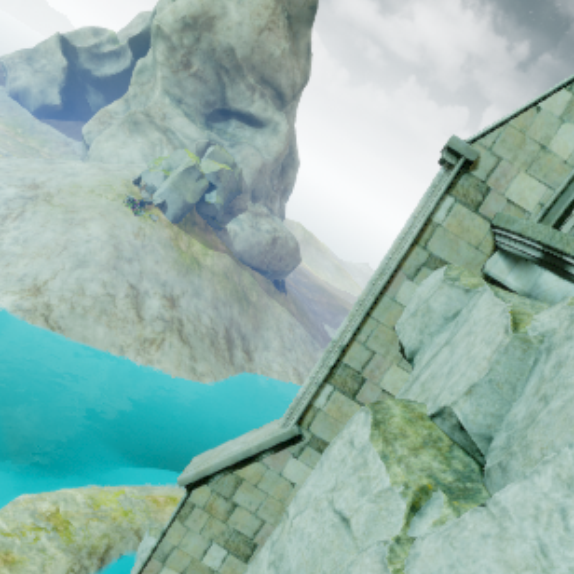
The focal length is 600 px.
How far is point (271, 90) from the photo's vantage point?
171ft

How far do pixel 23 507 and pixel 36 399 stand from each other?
10.8 m

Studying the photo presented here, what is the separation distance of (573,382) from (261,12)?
51.9 meters

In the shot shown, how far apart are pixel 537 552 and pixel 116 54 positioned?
6969cm

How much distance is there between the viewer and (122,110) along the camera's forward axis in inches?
2030

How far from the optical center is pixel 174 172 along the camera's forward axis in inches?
1656

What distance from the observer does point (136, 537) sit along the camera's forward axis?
20980mm

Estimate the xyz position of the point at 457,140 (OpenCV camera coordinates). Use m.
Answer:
(2.38, -2.00, 8.17)

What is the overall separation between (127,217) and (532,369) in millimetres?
36935

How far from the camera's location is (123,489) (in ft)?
76.6

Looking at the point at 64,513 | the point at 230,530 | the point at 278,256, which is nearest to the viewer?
the point at 230,530

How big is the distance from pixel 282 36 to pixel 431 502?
52296 millimetres

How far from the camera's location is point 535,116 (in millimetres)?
8058

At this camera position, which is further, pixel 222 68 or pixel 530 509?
pixel 222 68

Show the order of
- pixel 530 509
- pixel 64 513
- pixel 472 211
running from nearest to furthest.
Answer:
pixel 530 509 < pixel 472 211 < pixel 64 513

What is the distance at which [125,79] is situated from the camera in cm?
6423

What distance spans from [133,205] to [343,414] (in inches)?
1312

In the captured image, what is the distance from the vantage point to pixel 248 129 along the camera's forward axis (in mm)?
51618

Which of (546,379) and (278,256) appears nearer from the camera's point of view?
(546,379)

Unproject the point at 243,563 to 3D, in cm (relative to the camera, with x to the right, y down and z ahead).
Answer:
(-68, 451, 955)

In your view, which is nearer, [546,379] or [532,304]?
[546,379]

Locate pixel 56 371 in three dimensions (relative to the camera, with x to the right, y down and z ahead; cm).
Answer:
(-1163, 440, 3136)

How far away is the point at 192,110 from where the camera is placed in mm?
49958
